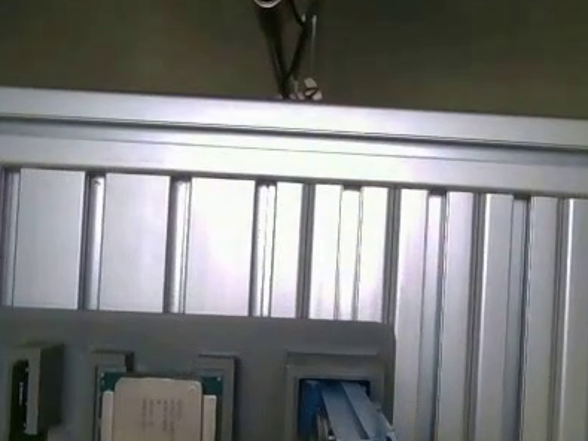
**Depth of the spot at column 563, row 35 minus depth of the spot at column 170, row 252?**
859 mm more distance.

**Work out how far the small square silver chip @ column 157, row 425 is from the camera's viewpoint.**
I'd estimate 242 mm.

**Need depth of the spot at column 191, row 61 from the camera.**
Depth: 1145 mm.

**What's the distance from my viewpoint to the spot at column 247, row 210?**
That's 273 mm.

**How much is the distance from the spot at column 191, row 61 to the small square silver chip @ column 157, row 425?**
Roughly 990 mm in a straight line.

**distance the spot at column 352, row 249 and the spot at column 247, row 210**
That's roughly 51 mm.

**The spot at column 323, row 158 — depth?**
Around 275 mm.

